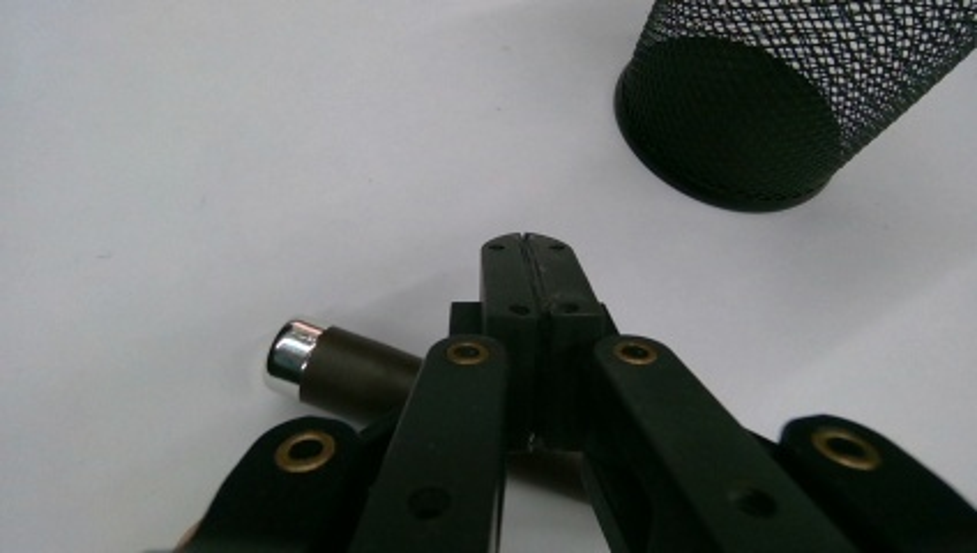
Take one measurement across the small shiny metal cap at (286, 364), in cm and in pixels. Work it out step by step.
Physical span ≈ 1.7 cm
Opposite edges: (277, 391), (303, 322)
Span in pixels = √((303 - 277)² + (391 - 322)²) = 74 px
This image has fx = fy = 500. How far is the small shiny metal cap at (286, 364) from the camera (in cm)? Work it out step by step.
Depth = focal length · physical span / span in pixels = 500 · 1.7 / 74 = 11.5 cm
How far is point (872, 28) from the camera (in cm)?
11.3
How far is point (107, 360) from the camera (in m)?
0.123
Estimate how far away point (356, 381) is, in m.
0.109
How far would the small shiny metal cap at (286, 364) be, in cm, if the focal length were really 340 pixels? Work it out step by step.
Depth = focal length · physical span / span in pixels = 340 · 1.7 / 74 = 7.8 cm
